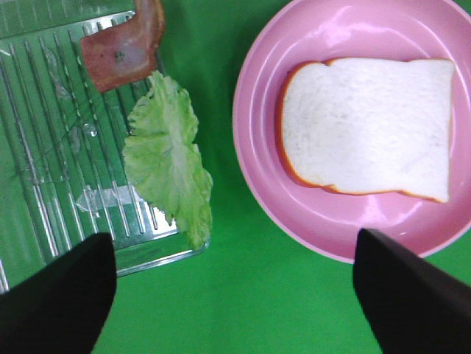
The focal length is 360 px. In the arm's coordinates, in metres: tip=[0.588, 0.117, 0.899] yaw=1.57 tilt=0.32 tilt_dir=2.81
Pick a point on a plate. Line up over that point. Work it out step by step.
Plate: pixel (321, 29)
Spot straight below the gripper: (214, 208)
Offset right in the picture ~ 0.085 m
Offset up in the picture ~ 0.123 m
Picture right, in the arm's axes = (cos(yaw), sin(yaw)) = (cos(1.57), sin(1.57)) = (0.001, 1.000)
Picture up, in the arm's axes = (-sin(yaw), cos(yaw)) = (-1.000, 0.001)
Move = offset right * picture right + offset up * picture up = 0.085 * (0.001, 1.000) + 0.123 * (-1.000, 0.001) = (-0.123, 0.085) m
Goal = tip + move = (0.588, 0.117) + (-0.123, 0.085) = (0.465, 0.202) m
Distance to move = sqrt((-0.123)**2 + 0.085**2) = 0.150 m
Lined up before moving (within 0.02 m)? 0.150 >= 0.02, so no
